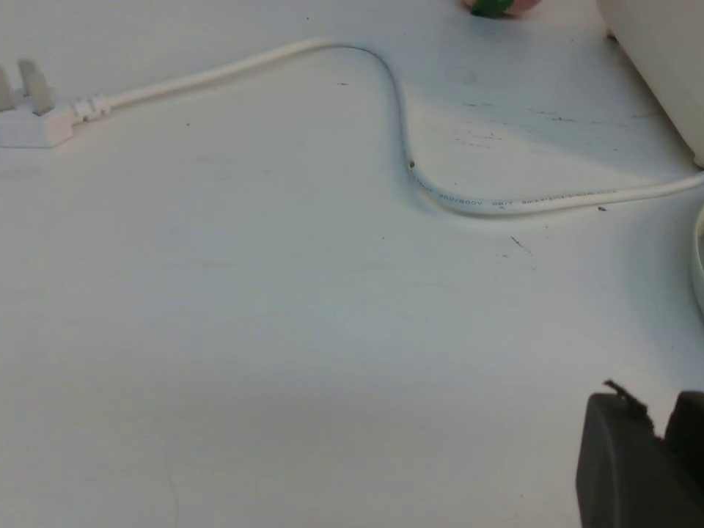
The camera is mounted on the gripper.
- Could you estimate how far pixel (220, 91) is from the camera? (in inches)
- 15.0 inches
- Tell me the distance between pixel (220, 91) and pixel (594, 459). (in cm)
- 32.5 centimeters
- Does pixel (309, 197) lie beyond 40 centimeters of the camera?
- no
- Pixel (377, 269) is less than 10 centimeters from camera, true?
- no
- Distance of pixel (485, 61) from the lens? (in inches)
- 17.7 inches
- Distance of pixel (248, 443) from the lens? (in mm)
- 225 millimeters
